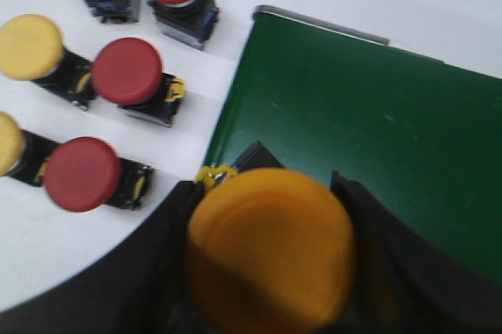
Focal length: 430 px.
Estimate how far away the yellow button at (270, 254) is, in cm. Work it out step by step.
Actual span ~ 3.8 cm
Opposite edges: (185, 254), (355, 254)
Span in pixels = 355 - 185 = 170 px
Distance from the camera = focal length * actual span / span in pixels = 430 * 3.8 / 170 = 9.6 cm
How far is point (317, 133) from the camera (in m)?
0.234
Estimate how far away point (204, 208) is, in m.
0.098
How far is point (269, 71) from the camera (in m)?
0.242
